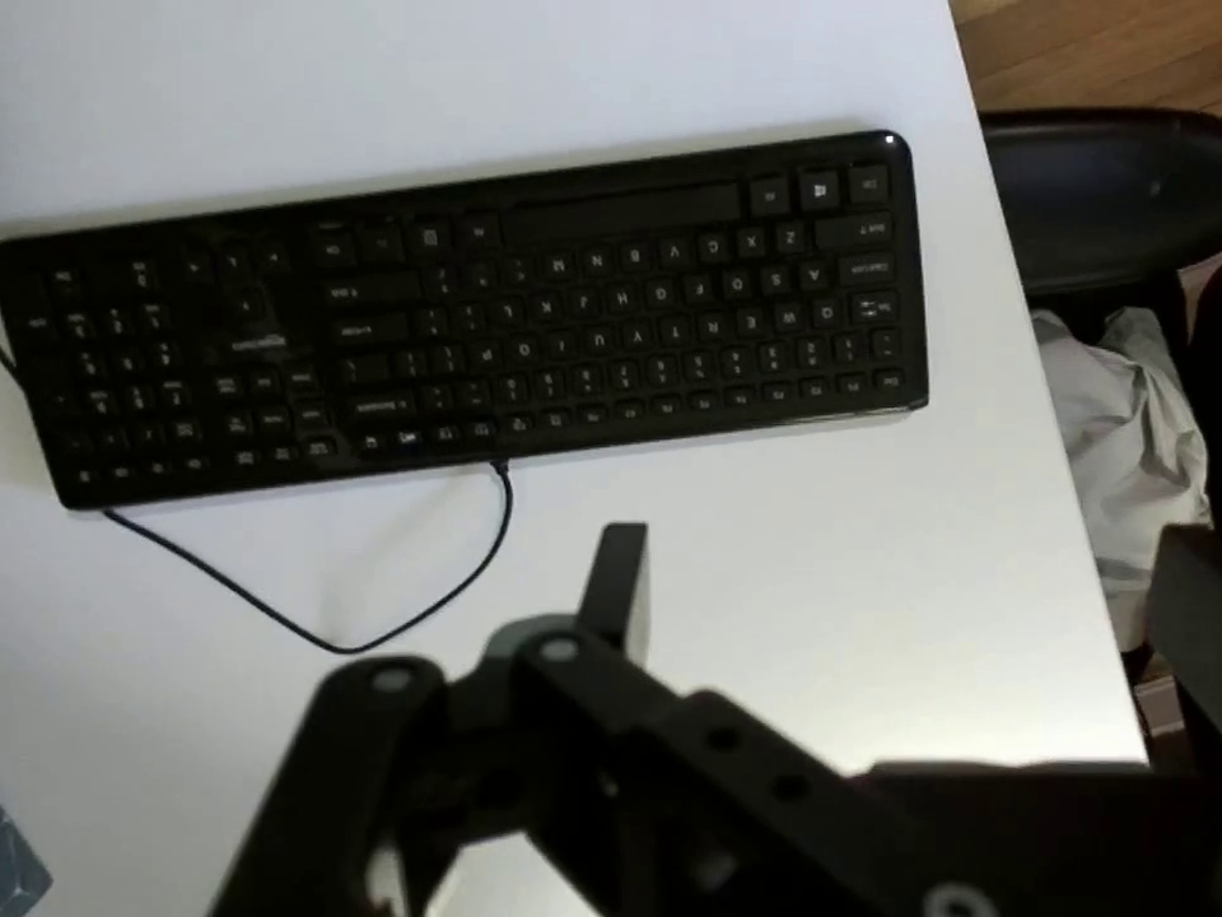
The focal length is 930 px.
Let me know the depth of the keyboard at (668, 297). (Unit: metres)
0.46
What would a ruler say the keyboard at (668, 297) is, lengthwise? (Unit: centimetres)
45
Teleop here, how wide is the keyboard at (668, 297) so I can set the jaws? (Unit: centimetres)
14
